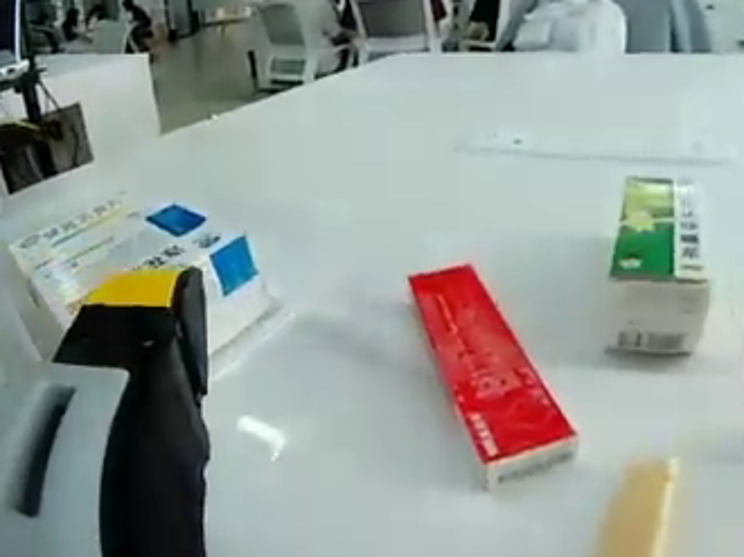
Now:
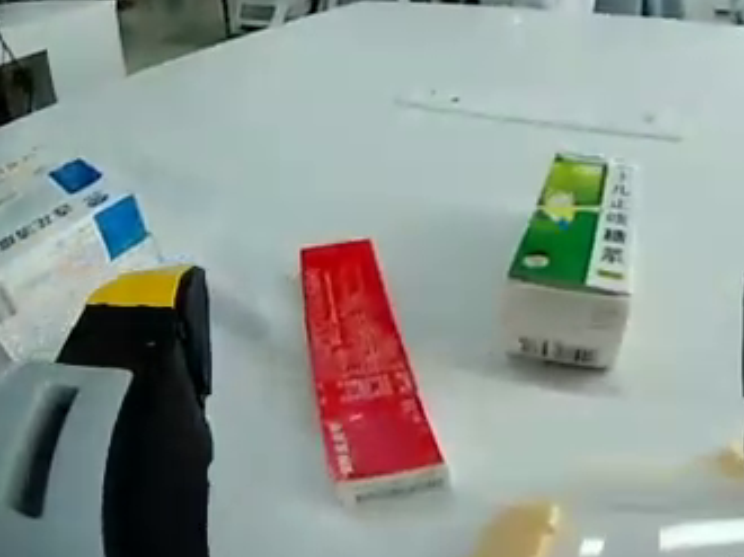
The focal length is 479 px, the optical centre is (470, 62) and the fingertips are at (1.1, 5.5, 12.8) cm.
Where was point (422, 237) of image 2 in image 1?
[514, 260]
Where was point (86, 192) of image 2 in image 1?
[195, 235]
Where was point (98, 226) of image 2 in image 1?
[213, 265]
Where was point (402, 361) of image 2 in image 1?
[523, 360]
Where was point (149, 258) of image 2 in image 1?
[256, 292]
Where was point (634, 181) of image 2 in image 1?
[696, 197]
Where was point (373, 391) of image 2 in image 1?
[502, 385]
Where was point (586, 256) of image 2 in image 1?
[670, 256]
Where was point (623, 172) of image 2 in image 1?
[685, 190]
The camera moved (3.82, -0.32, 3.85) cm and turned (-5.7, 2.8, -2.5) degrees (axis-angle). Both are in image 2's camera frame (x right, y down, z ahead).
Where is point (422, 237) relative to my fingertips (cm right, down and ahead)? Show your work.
Match in image 1: (514, 260)
Lens distortion: small
Without the rotation = (514, 260) rotated by (5.7, -2.8, 2.5) degrees = (482, 207)
Parallax in x = 482 - 422 = 60 px
Pixels from centre = 482 - 470 = 12 px
Depth = (focal length · move right - pixels from centre · move ahead) / parallax = (479 · 3.82 - 12 · 3.85) / 60 = (1829.78 - 46.2) / 60 = 1783.58 / 60 = 29.7 cm
Right of the camera ≈ -3.1 cm
Down from the camera ≈ 11.5 cm
Offset = (right, down, depth) - fingertips = (-3.1, 11.5, 29.7) - (1.1, 5.5, 12.8) = (-4.2, 6.0, 16.9) cm
Would the fingertips close on that exact spot? no
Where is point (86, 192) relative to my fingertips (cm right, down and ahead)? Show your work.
Match in image 1: (195, 235)
Lens distortion: too large to triangulate
Depth ≈ 19.3 cm
Right of the camera ≈ -21.1 cm
Down from the camera ≈ 7.2 cm
Offset = (right, down, depth) - fingertips = (-21.1, 7.2, 19.3) - (1.1, 5.5, 12.8) = (-22.2, 1.7, 6.5) cm
Would the fingertips close on that exact spot? no
